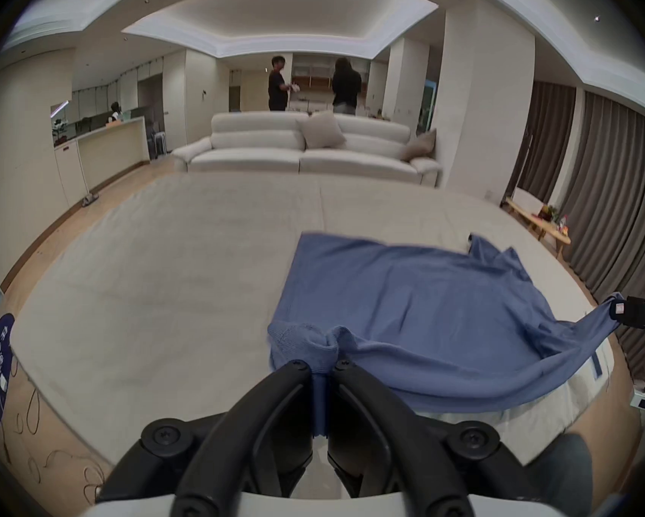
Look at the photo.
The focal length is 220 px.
Depth of the spot at (201, 189) from the viewer? Round it. Spell it out. -> seventy-five centimetres
For the spot at (145, 230) and the spot at (327, 158), whose distance to the camera is larger? -> the spot at (327, 158)
What depth would a depth sensor at the camera report for the spot at (391, 304)? Round it. Spell it out. -> thirty-seven centimetres
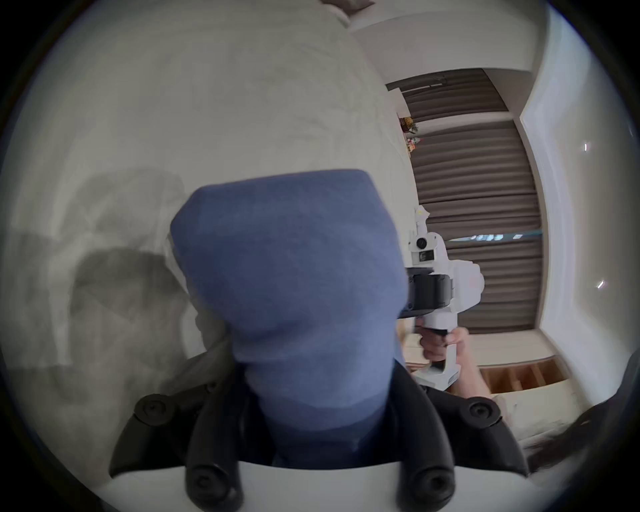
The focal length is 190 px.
Depth of the spot at (413, 106) from the viewer? Round it. Spell it out. -> two hundred thirty-one centimetres
What depth would a depth sensor at the camera report for the spot at (425, 104)? Round it. Spell it out. -> two hundred eighteen centimetres
